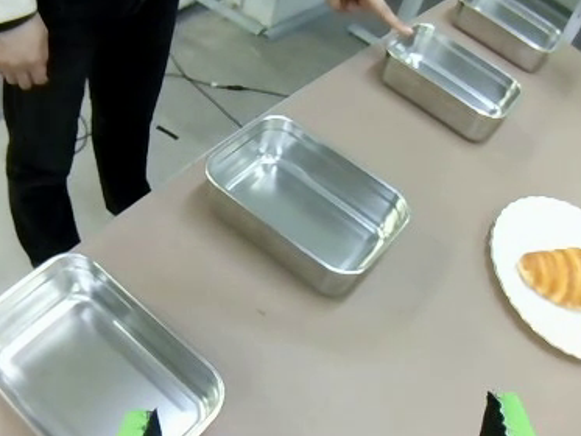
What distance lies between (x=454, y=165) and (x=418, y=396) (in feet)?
1.037

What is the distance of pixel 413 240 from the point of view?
59.8 cm

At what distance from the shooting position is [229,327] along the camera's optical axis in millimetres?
487

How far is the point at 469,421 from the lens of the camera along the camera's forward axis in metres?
0.478

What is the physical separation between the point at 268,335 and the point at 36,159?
71.6 cm

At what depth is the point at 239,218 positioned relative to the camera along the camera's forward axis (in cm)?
52.6

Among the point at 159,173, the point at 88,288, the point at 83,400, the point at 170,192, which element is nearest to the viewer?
the point at 83,400

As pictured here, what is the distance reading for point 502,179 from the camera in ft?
2.273

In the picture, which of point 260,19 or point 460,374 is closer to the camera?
point 460,374

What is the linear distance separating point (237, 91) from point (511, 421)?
2.022 metres

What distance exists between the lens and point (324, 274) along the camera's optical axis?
497mm

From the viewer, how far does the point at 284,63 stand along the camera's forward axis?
87.47 inches

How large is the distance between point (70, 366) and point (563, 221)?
0.582m

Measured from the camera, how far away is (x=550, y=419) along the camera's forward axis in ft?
1.624

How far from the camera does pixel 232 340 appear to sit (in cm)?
48.1

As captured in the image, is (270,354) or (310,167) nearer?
(270,354)

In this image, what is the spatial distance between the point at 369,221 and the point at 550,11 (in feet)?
9.802

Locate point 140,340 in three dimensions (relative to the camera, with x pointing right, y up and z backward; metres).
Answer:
(-0.123, -0.099, -0.444)

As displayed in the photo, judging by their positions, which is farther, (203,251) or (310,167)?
(310,167)

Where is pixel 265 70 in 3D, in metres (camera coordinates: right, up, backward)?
(-0.095, 0.577, -2.164)

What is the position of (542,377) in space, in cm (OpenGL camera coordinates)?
(25.9, -15.9, -52.3)

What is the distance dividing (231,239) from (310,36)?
202.0 cm

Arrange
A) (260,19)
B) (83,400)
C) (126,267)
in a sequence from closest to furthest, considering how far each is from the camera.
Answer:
(83,400)
(126,267)
(260,19)
